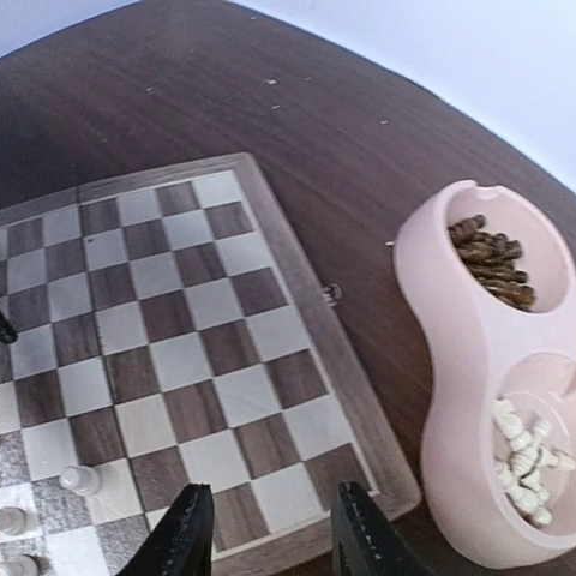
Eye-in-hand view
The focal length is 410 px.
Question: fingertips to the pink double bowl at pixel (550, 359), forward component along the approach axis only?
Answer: about 126 millimeters

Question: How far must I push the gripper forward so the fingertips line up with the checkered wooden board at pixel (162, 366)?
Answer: about 123 millimeters

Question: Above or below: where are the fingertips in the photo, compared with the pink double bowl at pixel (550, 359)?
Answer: below

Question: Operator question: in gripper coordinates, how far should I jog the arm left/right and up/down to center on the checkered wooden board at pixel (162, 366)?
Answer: left: 61 millimeters and down: 45 millimeters

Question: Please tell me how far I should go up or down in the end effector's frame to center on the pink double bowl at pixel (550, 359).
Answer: down: 51 millimeters

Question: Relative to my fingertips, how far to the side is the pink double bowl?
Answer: right: 191 millimeters

